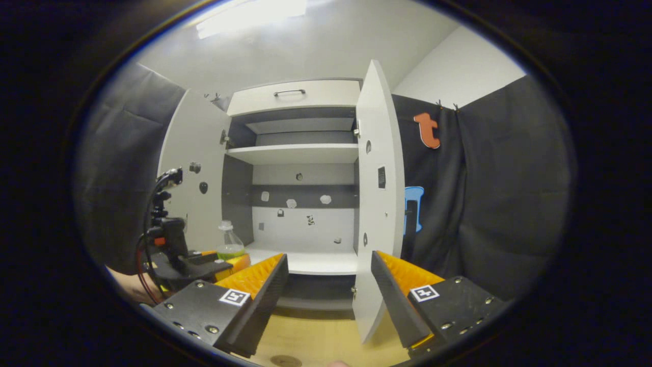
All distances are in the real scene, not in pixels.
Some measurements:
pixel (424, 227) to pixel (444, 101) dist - 1287 mm.
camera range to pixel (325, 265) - 604 mm.
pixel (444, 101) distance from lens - 1019 mm.
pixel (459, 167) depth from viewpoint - 869 mm.
